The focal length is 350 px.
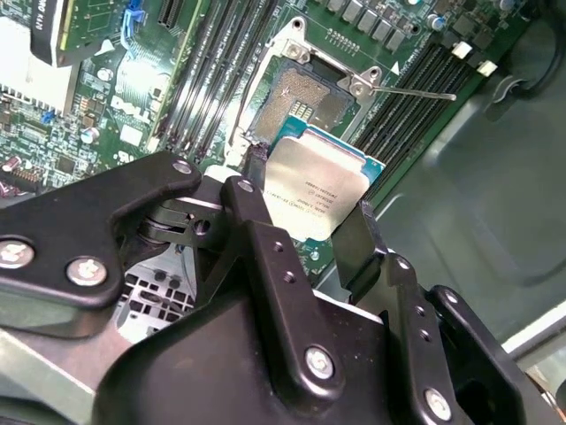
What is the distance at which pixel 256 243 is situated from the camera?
0.278 ft

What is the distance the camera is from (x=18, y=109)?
0.23 metres

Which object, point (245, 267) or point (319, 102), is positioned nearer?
point (245, 267)

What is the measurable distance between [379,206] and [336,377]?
221mm

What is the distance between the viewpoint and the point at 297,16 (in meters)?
0.20

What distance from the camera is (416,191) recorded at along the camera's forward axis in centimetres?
24.2

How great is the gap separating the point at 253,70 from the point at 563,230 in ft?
0.59

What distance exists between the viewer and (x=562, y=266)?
137 millimetres

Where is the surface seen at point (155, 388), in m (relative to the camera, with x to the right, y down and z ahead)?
(-0.019, 0.027, 0.052)

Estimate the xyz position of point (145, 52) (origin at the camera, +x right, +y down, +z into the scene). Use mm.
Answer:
(-83, -96, 212)

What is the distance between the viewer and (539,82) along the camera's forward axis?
0.18 meters

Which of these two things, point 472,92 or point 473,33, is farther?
point 472,92

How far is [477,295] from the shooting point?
0.539 ft

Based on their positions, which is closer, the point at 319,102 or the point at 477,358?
the point at 477,358

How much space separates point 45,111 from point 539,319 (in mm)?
291

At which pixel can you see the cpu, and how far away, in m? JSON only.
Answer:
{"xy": [322, 186], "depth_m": 0.147}

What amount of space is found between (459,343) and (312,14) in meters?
0.18

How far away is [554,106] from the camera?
172 mm
